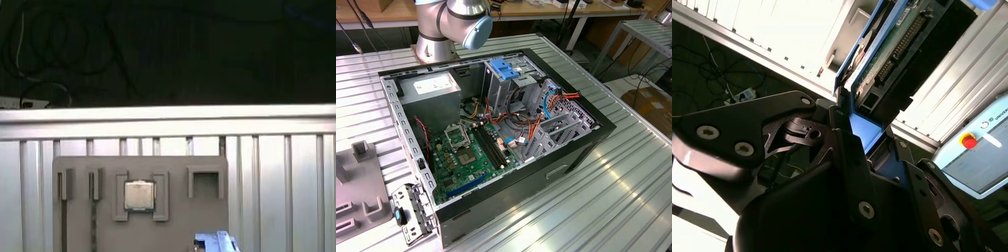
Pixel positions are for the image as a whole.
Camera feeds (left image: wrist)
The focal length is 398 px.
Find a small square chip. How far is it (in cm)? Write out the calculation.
Pixel: (140, 195)
Edges: (124, 196), (154, 196)
Apparent span = 154 − 124 = 30 px
Actual span ≈ 3.4 cm
Depth = focal length × actual span ÷ apparent span = 398 × 3.4 ÷ 30 = 45.1 cm
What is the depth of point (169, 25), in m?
1.287
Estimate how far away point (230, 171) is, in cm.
48.0
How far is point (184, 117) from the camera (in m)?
0.474
